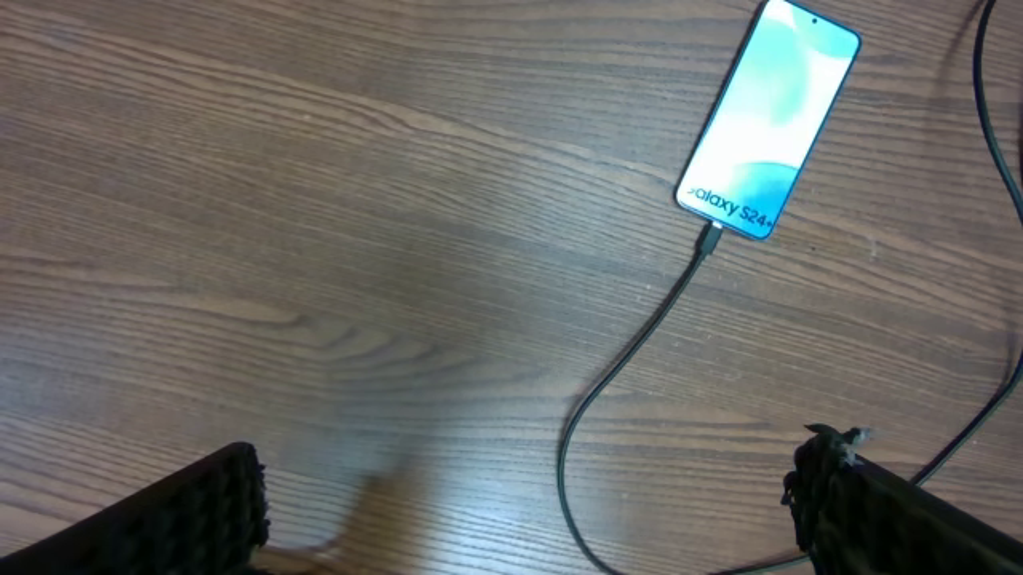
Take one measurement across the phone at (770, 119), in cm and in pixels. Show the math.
Real size ≈ 7.3 cm
Endpoints: (722, 97), (814, 140)
Size in pixels = sqrt((814 - 722)^2 + (140 - 97)^2) = 102 px
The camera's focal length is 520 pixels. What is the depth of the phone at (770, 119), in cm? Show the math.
Depth = focal length * real size / size in pixels = 520 * 7.3 / 102 = 37.2 cm
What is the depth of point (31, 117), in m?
0.36
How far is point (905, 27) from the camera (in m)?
0.37
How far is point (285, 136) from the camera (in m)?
0.36
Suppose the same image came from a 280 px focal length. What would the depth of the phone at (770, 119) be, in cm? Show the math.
Depth = focal length * real size / size in pixels = 280 * 7.3 / 102 = 20.0 cm
